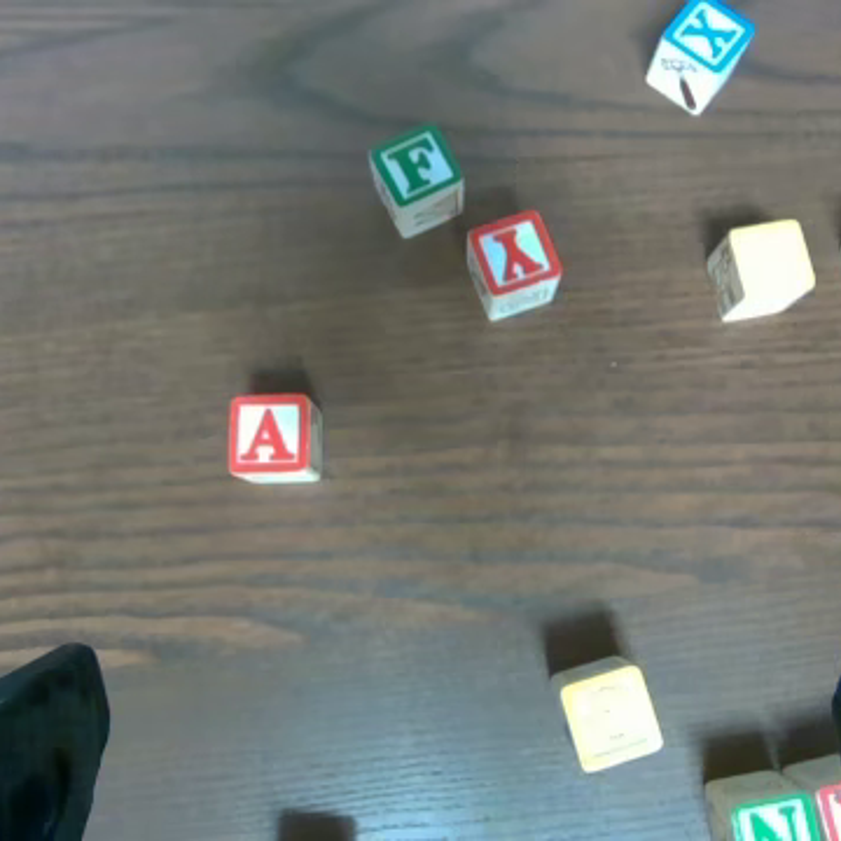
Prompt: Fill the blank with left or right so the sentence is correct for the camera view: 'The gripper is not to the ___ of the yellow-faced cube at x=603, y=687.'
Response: right

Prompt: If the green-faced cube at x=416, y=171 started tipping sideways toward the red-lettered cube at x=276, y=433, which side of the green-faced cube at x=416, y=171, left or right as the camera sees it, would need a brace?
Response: left

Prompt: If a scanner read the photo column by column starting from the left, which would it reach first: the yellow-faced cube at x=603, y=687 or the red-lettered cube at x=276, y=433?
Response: the red-lettered cube

